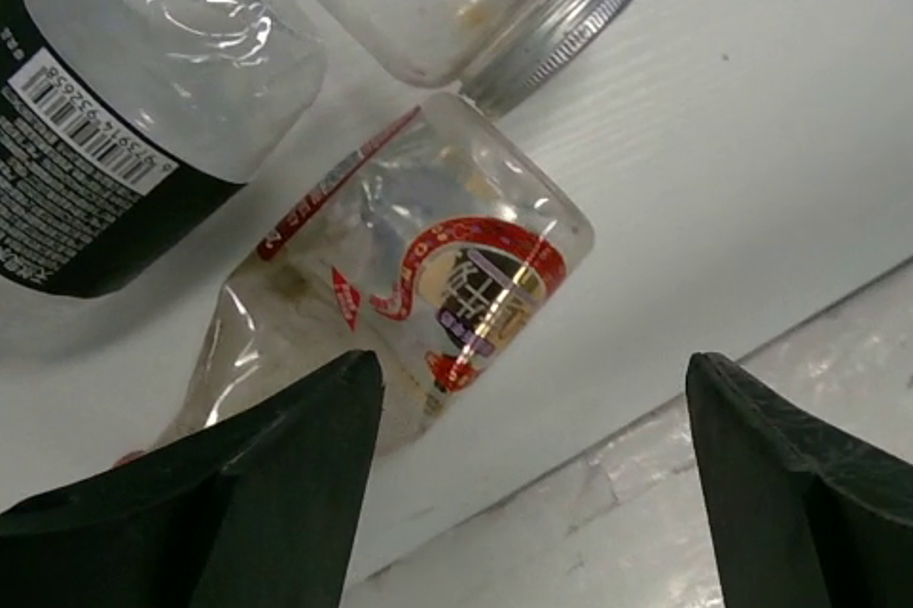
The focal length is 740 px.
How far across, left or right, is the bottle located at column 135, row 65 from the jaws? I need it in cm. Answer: left: 7.3 cm
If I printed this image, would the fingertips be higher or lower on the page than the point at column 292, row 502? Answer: higher
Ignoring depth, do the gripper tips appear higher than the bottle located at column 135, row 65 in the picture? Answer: no
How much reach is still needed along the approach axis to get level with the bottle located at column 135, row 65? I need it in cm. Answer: 3.7 cm
